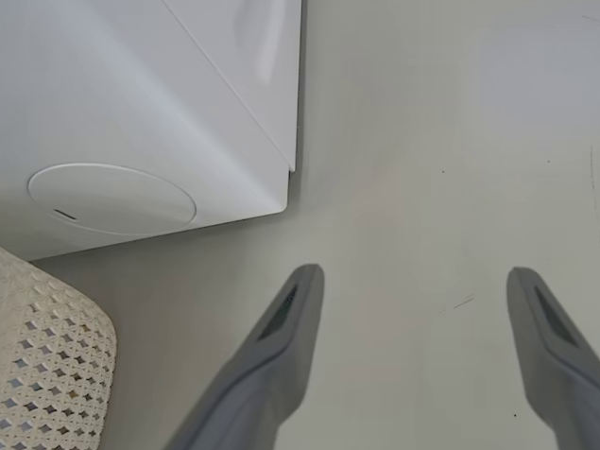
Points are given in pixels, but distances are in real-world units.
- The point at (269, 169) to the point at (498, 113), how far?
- 18.6 centimeters
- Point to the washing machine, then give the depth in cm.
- (33, 33), 22.2 centimeters
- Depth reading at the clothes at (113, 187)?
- not in view
